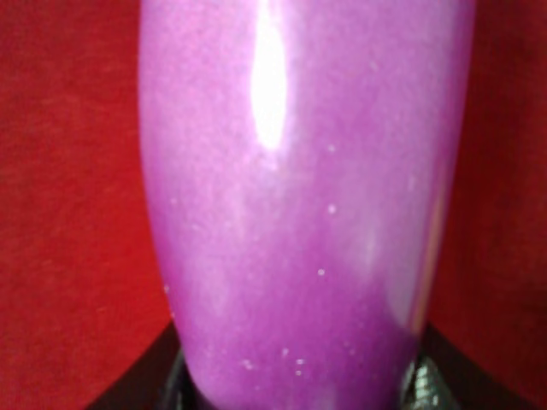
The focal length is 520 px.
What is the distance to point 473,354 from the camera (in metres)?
0.22

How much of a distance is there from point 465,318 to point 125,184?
14.8cm

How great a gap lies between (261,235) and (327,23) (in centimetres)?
2.6

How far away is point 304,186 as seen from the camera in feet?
0.20

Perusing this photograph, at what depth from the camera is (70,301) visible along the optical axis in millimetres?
225

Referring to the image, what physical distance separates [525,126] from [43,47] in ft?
0.58

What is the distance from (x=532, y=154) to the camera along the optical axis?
0.631 ft

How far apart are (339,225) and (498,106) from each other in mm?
148

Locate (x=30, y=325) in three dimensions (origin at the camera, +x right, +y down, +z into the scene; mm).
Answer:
(-107, 53, 230)

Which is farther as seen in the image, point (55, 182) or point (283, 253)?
point (55, 182)

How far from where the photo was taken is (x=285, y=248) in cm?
6.4

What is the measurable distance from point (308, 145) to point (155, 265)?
0.17 m

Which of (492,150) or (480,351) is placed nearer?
(492,150)

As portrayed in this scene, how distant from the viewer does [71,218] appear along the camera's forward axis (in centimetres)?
21.4

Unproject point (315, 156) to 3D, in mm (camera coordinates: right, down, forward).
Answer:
(5, -6, 61)

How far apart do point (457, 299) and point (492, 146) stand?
63 millimetres

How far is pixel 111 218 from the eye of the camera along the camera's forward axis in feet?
0.70

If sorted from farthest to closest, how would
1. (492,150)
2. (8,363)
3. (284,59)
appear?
(8,363), (492,150), (284,59)

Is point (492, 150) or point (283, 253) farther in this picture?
point (492, 150)

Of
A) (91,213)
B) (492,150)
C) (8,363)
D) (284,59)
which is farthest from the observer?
(8,363)

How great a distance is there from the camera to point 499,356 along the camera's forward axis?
218 millimetres

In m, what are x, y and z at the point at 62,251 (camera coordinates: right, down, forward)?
(-0.089, 0.019, 0.219)

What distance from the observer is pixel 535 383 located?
21.9cm
